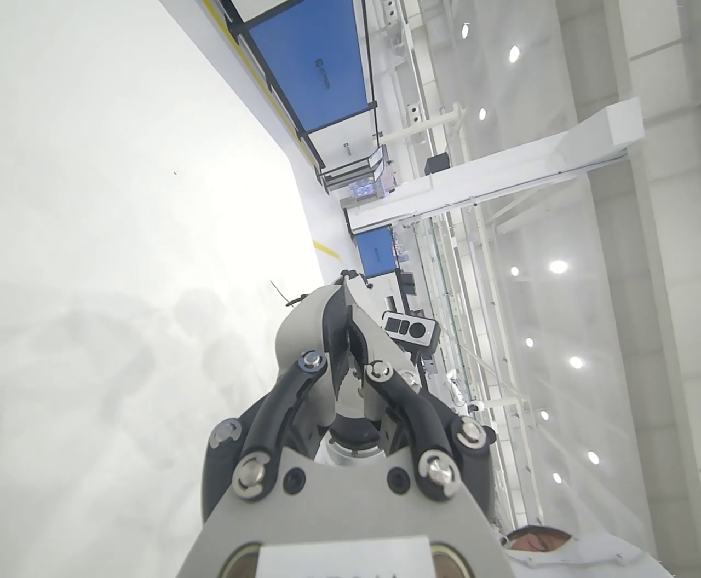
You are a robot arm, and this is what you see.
Question: If you measured from the camera, would point (460, 339) or point (555, 443) be closer?
Answer: point (555, 443)

Question: So how far away from us is point (92, 535) in this picture? (in cm) No need to be exact. Just the number.
Answer: 12

Question: Of point (492, 146) and point (553, 74), which sits deeper in the scene?
Answer: point (492, 146)

Question: How far is point (534, 97) from where the picture was taken? (in cm) No need to be exact. Just the number.
Answer: 253

Question: Next, the distance between point (553, 74) and point (534, 97). (in cm) No need to be exact. Just the number.
Answer: 28

Question: What is the distance between the camera and point (569, 244)? (in cm) No need to be exact. Just the number.
Answer: 272

Question: Could you work out the distance between point (492, 146) and point (555, 443)? (in cm) No need to be exact. Just the number.
Answer: 431

